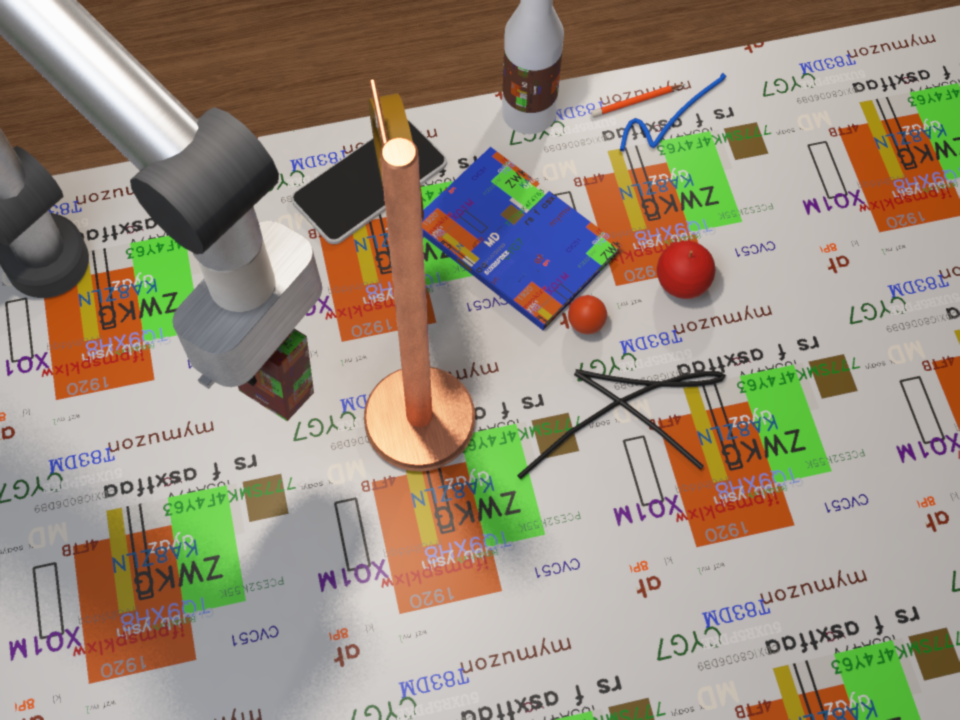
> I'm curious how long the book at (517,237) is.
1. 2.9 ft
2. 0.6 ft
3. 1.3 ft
2
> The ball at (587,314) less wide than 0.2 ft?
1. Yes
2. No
1
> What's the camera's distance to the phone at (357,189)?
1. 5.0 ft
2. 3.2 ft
1
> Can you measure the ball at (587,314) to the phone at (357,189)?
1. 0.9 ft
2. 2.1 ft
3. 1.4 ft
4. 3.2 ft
1
